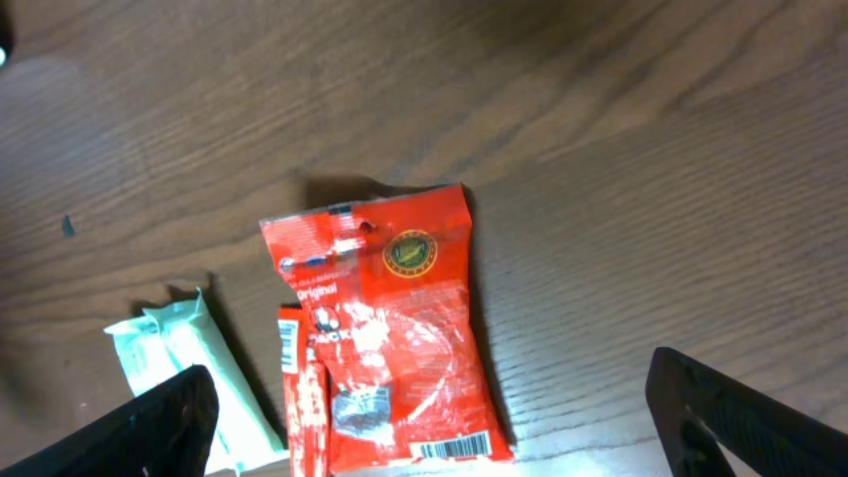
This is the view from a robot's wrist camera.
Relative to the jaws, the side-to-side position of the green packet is 0.162 m left.
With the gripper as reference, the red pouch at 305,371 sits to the left.
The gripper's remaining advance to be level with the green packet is 0.148 m.
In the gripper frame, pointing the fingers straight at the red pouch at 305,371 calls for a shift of 0.073 m left and 0.118 m down.
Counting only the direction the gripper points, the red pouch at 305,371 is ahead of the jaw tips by 0.138 m.
